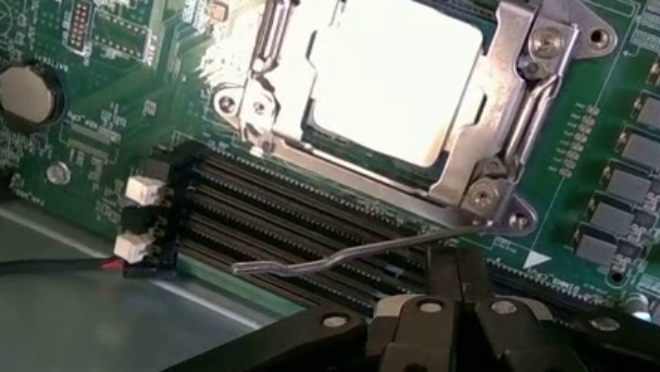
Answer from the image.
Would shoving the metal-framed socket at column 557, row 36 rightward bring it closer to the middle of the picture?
no
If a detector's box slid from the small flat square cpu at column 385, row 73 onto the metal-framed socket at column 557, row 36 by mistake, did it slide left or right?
right
